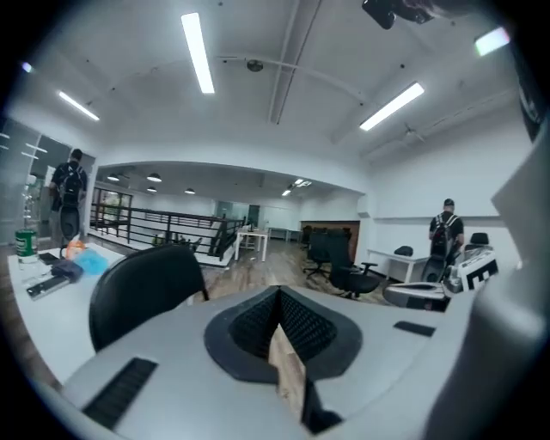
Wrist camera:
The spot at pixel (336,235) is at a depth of 188 cm.
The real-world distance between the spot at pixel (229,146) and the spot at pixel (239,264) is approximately 276 cm.
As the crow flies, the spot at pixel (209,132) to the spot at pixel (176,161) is 106 cm.
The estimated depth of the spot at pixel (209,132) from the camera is 257 cm.
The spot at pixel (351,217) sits 397 cm from the camera.
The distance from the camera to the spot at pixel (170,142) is 242 cm.
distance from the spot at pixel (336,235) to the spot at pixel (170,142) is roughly 423 cm
